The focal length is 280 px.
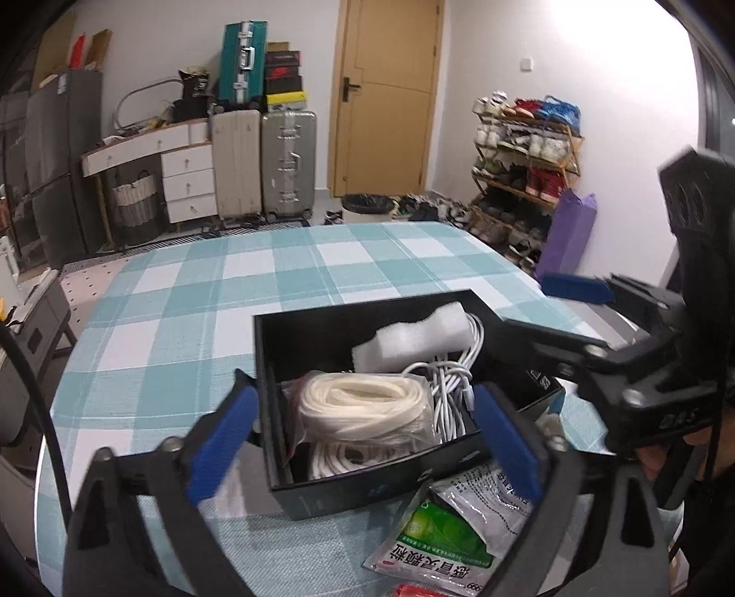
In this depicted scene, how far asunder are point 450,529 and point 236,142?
72.10 inches

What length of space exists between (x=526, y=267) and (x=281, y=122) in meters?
1.628

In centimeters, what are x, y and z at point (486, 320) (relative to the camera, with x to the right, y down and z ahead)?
(9.6, 1.2, 21.0)

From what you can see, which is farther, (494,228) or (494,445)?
(494,228)

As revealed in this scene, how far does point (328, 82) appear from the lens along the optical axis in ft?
5.375

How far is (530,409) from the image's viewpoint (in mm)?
135

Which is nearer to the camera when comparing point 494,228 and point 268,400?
point 268,400

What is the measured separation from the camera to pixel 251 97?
4.081 feet

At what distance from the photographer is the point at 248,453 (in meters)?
0.167

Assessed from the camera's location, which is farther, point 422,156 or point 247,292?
point 422,156

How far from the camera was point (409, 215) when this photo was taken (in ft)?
6.161

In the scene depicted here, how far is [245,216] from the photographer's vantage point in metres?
1.647

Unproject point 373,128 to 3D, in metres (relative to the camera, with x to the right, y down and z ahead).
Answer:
(0.059, -1.448, 1.991)

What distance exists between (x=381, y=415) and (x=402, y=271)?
28.8cm

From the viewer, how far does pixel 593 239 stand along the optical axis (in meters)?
1.095

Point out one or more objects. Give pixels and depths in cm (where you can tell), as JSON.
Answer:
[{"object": "green packet", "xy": [441, 542], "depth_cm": 11.3}, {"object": "bagged rope", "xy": [367, 407]}, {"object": "foam", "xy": [415, 334], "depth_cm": 19.0}, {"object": "checked table", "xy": [192, 294], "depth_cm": 31.1}, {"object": "black box", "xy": [322, 331], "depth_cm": 20.1}]

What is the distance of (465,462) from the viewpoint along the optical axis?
0.151 m

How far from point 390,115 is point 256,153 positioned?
47.50 inches
